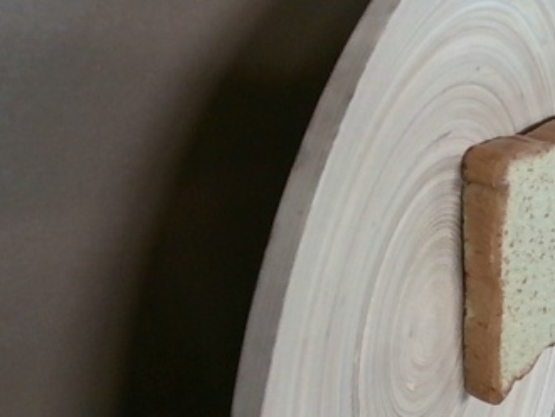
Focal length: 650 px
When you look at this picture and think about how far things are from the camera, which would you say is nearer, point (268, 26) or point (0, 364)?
Point (0, 364) is closest.

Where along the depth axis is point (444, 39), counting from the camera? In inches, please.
It's roughly 7.4 inches from the lens.

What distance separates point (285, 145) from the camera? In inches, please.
Maybe 7.0 inches.

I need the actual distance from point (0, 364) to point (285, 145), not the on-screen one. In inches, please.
About 3.5 inches.

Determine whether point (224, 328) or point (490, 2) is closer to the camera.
It's point (224, 328).

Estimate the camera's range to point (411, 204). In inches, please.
About 8.5 inches.

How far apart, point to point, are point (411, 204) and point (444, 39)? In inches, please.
Around 2.2 inches.

